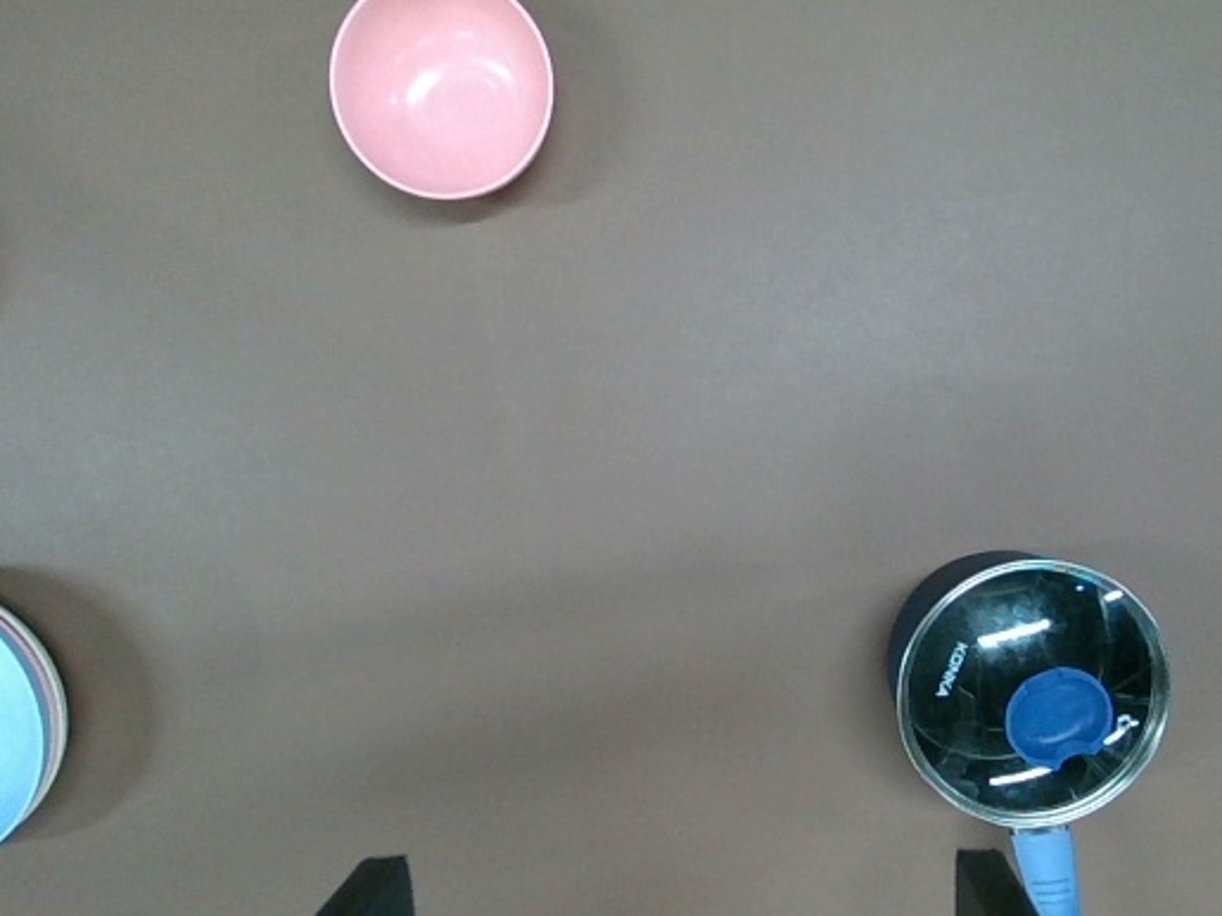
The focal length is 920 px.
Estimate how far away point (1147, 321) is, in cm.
61.9
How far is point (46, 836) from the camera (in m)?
0.659
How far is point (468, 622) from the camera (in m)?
0.642
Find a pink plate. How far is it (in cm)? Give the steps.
Pixel: (442, 91)
Opposite edges: (331, 83), (551, 83)
Size in pixels = 551 - 331 = 220 px
Real size ≈ 13.4 cm
Depth = focal length * real size / size in pixels = 920 * 13.4 / 220 = 56.0 cm
